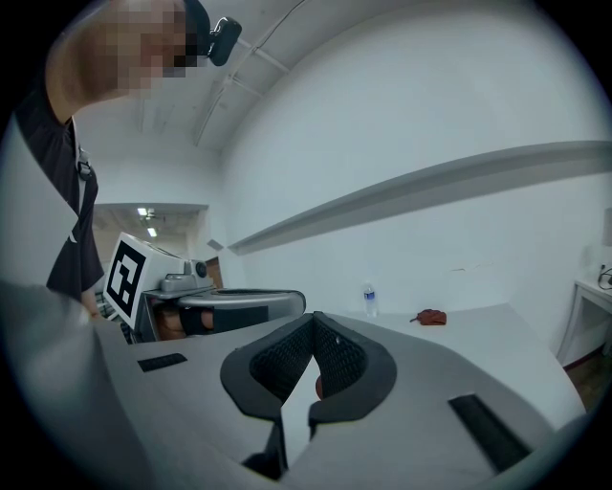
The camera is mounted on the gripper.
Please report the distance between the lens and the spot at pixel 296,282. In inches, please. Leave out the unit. 44.1
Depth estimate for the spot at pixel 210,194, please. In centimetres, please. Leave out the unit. 166.4
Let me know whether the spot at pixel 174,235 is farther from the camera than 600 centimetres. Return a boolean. false
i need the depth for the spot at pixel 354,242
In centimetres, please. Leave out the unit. 81.0
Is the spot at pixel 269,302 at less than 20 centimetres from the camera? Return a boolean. true
